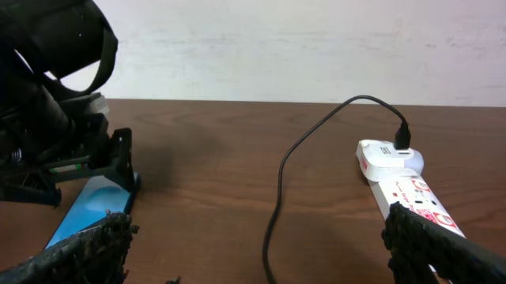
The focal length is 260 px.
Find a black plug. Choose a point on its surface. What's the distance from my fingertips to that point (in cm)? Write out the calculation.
Where the fingertips would meet: pixel (250, 235), depth: about 9.5 cm
Black plug: pixel (403, 135), depth: about 32.4 cm
Forward = object depth - fingertip depth = 32.4 - 9.5 = 22.9 cm
Right of the fingertips: about 19.5 cm
Down from the fingertips: about -4.2 cm
Straight-line distance = sqrt(forward^2 + right^2 + down^2) = sqrt(22.9^2 + 19.5^2 + (-4.2)^2) = 30.4 cm
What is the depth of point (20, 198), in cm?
27.1
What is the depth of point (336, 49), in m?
0.547
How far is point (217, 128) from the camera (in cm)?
51.1
